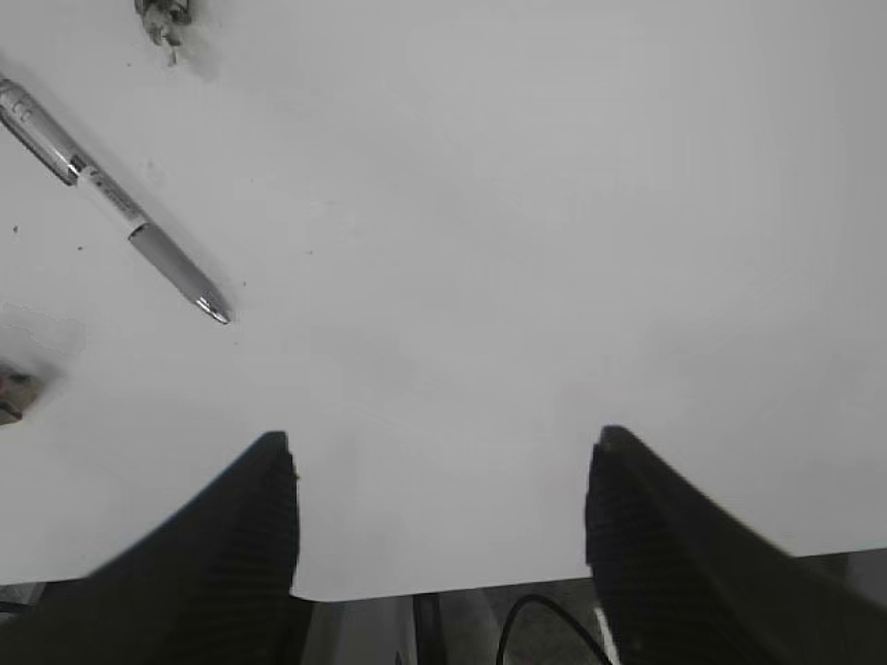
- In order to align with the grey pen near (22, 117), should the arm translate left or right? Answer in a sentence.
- To reach the grey pen near (22, 117), the hand has to go left.
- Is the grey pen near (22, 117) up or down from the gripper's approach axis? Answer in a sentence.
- To aim directly at the grey pen near (22, 117), the end effector must shift, in its own frame, up.
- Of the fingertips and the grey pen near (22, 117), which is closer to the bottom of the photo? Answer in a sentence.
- The fingertips are closer to the bottom edge than the grey pen near (22, 117).
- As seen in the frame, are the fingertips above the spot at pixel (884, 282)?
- No.
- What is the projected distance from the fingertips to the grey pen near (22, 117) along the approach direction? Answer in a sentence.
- Depth-wise, along the approach, the grey pen near (22, 117) lies in front of the fingers by 8.1 inches.
